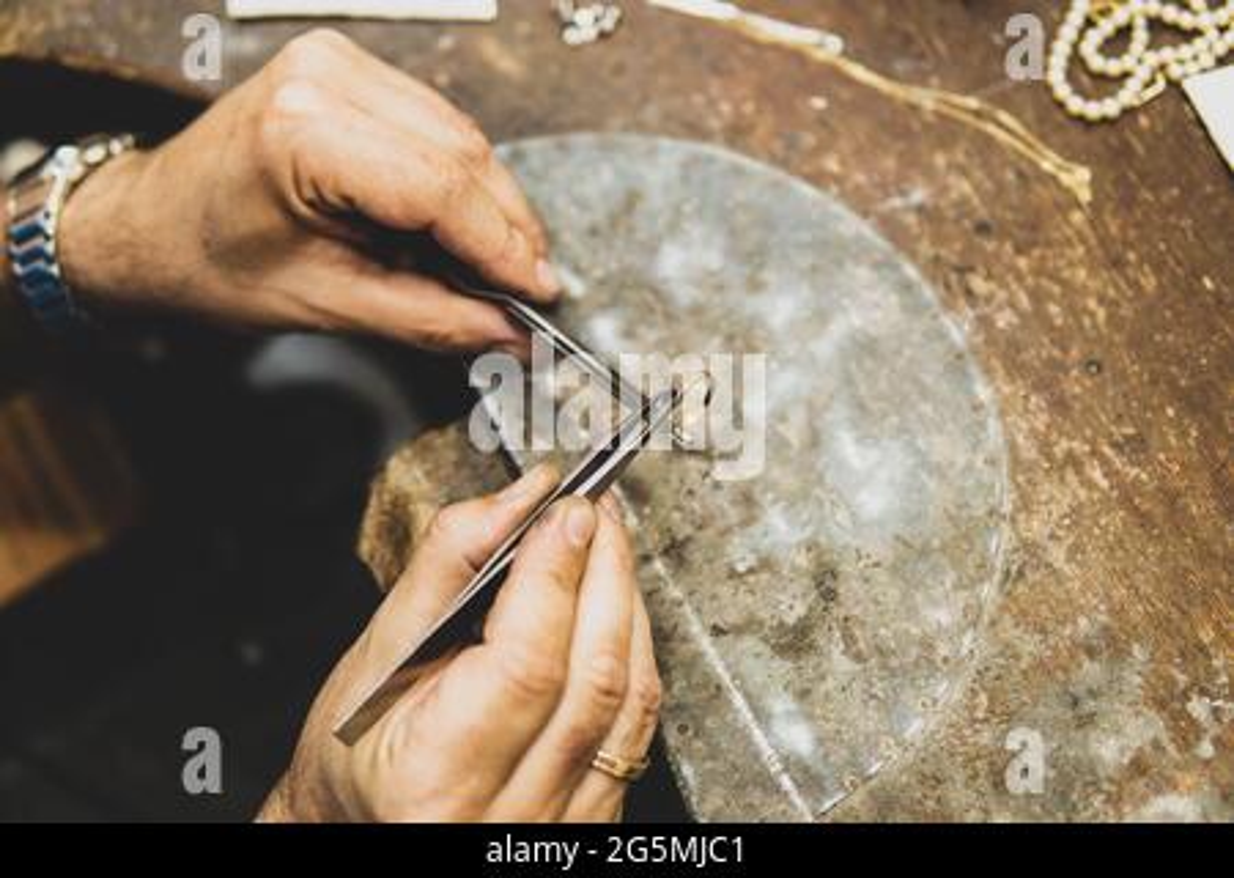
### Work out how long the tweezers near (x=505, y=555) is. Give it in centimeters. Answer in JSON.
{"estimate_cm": 14.2}

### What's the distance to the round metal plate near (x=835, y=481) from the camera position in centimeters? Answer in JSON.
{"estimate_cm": 52.4}

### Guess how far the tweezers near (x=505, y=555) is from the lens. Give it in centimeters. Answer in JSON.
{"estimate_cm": 45.9}

